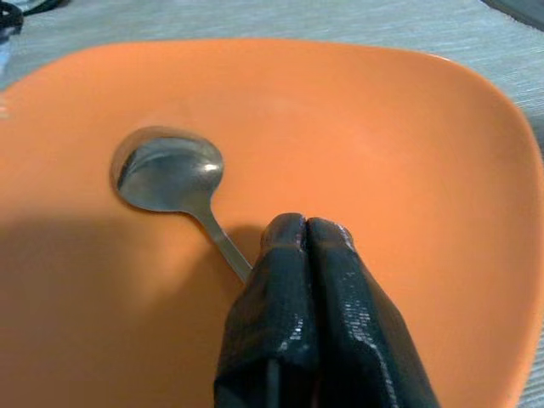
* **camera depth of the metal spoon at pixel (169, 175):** 5.1 in
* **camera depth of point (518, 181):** 4.9 in
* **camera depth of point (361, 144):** 5.9 in
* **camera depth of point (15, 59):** 9.2 in
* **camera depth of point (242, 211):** 4.9 in
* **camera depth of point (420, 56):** 6.7 in
